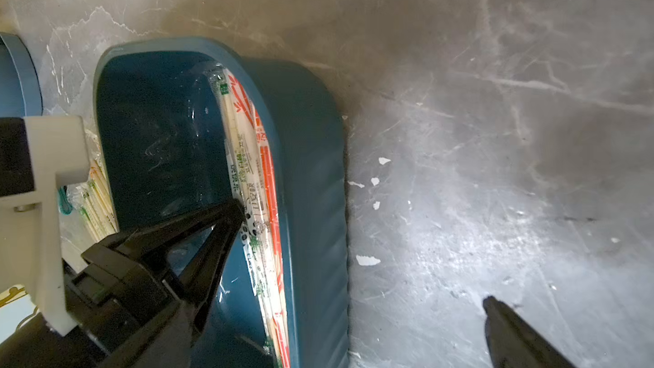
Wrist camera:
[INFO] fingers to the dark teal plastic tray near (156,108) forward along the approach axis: 152 millimetres.
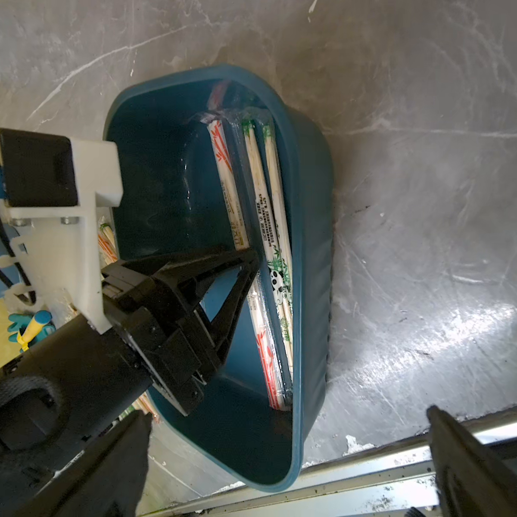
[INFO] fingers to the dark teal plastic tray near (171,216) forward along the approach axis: 162 millimetres.
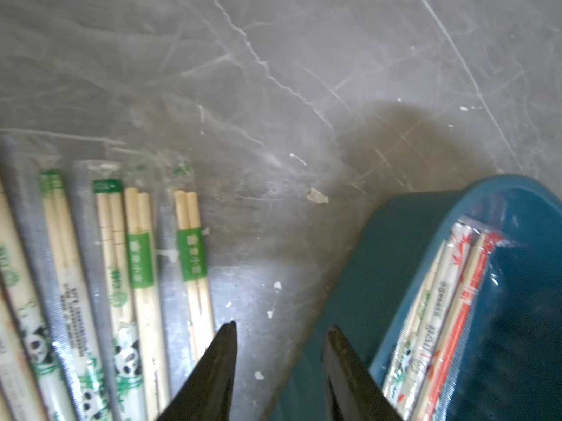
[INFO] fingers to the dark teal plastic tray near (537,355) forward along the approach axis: 35 millimetres.
